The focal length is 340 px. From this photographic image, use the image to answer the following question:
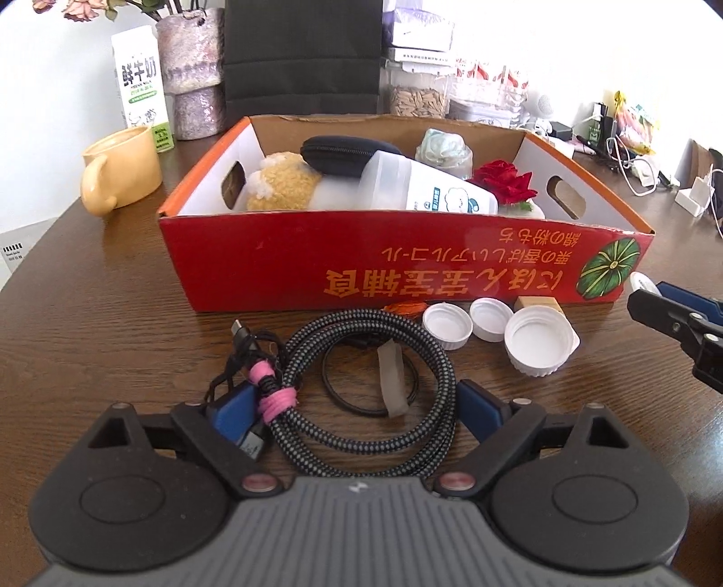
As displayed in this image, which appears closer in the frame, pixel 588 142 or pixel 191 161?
pixel 191 161

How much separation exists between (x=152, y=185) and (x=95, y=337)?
23.8 cm

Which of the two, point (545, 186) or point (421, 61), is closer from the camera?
point (545, 186)

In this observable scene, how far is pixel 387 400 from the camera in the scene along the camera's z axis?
0.148 meters

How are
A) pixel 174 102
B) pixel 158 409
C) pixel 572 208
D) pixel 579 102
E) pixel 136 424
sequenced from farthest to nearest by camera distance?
pixel 579 102 > pixel 174 102 > pixel 572 208 > pixel 158 409 > pixel 136 424

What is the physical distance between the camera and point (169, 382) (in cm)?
16.3

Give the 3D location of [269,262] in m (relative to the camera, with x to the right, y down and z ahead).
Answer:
(-0.047, -0.020, 0.173)

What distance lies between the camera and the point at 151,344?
0.181m

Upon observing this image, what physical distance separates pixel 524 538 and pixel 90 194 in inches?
15.55

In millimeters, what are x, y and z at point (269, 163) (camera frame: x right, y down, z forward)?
(-73, -113, 253)

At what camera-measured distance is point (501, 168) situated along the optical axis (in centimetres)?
24.2

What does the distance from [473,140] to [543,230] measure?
23.3cm

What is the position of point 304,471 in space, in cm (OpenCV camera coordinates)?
(-2.2, 6.7, 12.1)

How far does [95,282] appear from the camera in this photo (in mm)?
222

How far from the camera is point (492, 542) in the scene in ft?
0.134

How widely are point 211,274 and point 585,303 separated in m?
0.263

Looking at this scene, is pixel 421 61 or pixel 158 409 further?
pixel 421 61

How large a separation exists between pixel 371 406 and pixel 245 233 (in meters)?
0.106

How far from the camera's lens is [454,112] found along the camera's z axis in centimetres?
51.8

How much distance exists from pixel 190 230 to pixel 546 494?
0.576 feet

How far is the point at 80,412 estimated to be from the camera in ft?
0.459

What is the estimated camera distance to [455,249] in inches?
6.88

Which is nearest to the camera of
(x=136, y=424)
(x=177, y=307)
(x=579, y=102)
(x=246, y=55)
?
(x=136, y=424)
